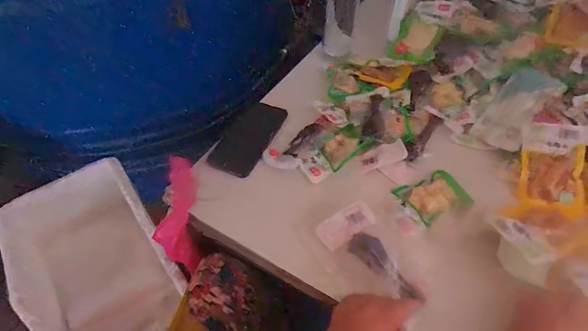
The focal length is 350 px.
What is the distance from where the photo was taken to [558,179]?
1.671ft

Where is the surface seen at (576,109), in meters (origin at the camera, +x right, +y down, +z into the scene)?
(0.461, -0.092, 0.571)

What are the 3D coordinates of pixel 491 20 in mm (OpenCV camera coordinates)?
(382, -280, 675)

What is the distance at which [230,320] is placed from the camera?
1.440 feet

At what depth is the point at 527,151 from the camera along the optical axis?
53.6 centimetres

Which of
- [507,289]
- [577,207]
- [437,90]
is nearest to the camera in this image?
[507,289]

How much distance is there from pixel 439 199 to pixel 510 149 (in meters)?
0.17

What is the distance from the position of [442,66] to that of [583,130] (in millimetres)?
247

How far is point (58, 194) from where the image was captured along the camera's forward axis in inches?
27.09

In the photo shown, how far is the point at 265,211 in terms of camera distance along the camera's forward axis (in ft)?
1.67

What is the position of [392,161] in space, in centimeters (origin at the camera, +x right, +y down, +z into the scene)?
(15.6, -0.7, 55.3)

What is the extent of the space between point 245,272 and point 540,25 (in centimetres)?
68.0

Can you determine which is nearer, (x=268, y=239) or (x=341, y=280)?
(x=341, y=280)

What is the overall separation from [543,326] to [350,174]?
0.952 feet

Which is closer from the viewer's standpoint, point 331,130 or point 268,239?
point 268,239

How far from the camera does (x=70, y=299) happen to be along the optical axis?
2.026 feet

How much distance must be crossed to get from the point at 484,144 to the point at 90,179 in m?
0.76

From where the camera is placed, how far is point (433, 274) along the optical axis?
0.43 metres

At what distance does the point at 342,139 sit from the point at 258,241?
0.21 metres

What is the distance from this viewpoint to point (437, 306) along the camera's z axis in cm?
41.1

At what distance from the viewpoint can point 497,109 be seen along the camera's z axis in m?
0.60

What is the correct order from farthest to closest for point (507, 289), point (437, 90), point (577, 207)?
point (437, 90)
point (577, 207)
point (507, 289)
